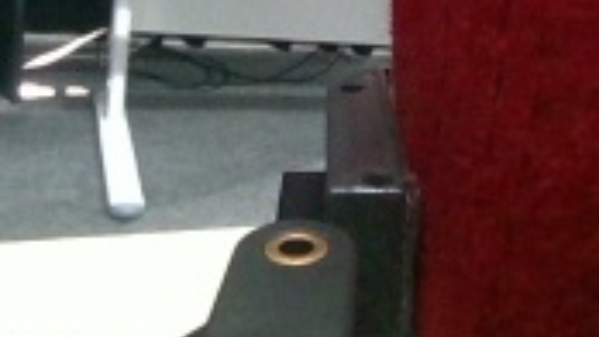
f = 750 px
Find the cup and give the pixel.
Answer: I can't find the cup in this picture.
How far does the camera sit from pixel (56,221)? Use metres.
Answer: 1.43 meters
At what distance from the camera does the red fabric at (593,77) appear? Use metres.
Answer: 0.05 meters
